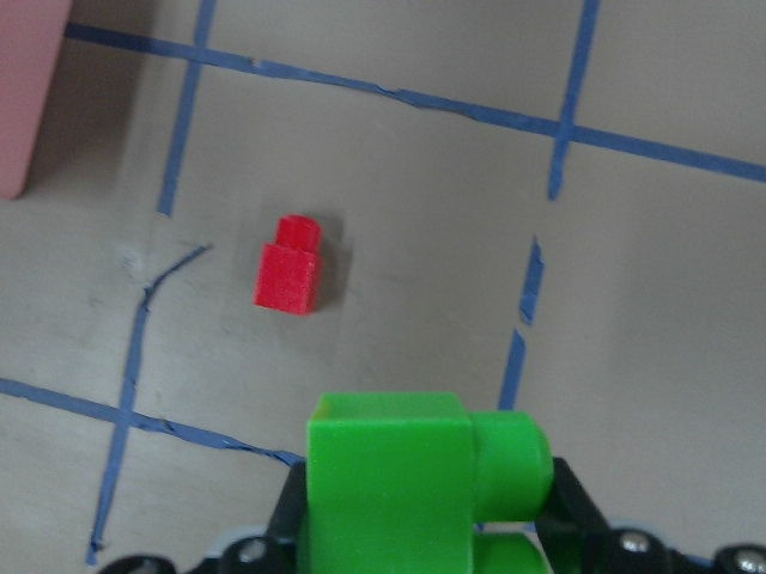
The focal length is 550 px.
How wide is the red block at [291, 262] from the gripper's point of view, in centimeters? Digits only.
3

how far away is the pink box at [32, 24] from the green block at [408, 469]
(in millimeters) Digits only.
362

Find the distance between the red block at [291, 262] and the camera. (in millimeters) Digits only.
323

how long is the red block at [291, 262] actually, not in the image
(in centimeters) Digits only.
6

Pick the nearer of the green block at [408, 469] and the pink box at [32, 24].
green block

